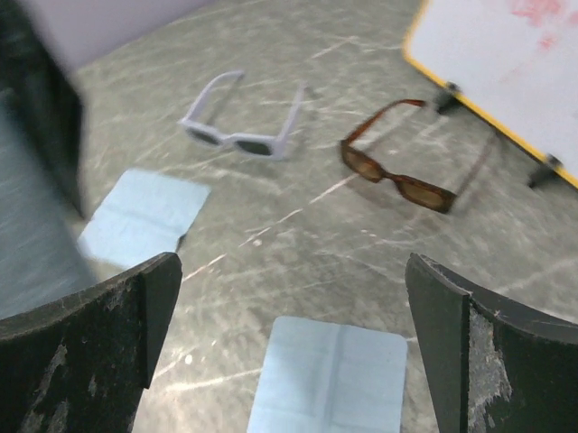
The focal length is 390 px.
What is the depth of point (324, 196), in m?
0.471
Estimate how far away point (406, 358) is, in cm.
36.2
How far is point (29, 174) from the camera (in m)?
0.162
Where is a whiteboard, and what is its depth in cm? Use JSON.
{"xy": [564, 68], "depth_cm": 39.7}
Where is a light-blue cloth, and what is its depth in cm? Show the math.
Position in the image: (330, 382)
Edges: (261, 373), (403, 387)
Size in the image = √((403 − 261)² + (387 − 373)²) = 143 px
Physical size ≈ 13.2 cm
Distance from the camera = focal length × physical size ÷ size in the image = 390 × 13.2 ÷ 143 = 36.0 cm
